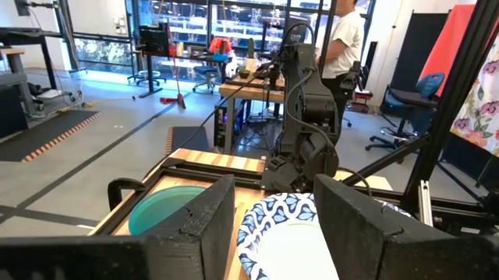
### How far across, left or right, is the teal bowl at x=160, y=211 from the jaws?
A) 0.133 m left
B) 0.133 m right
A

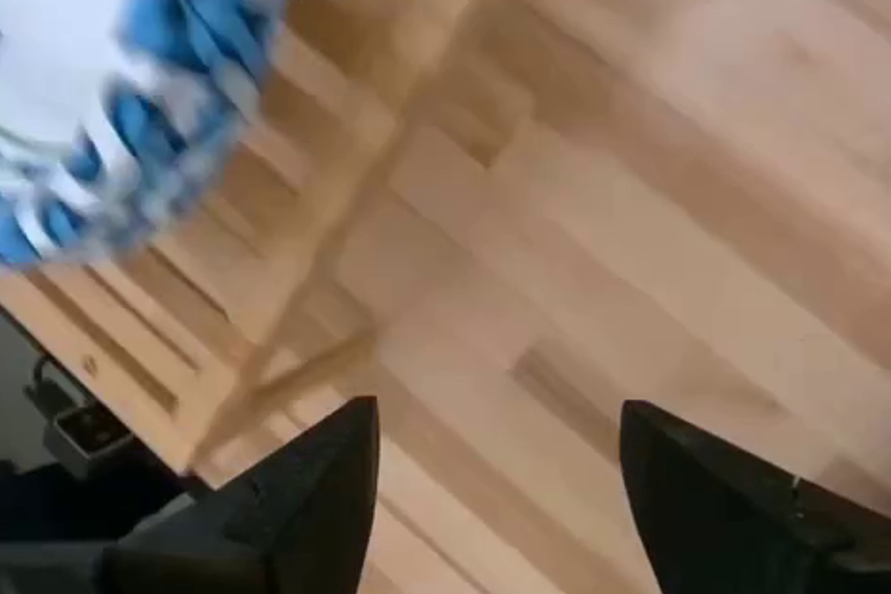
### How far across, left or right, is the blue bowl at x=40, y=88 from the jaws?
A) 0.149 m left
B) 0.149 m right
A

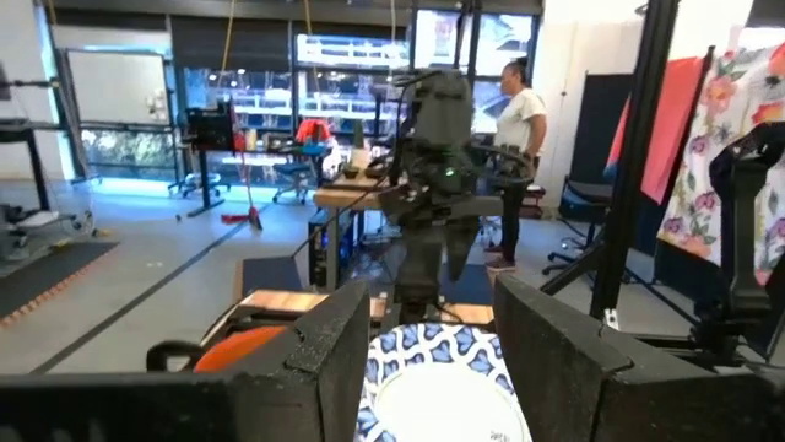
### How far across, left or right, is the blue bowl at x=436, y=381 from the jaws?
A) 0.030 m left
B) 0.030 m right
B

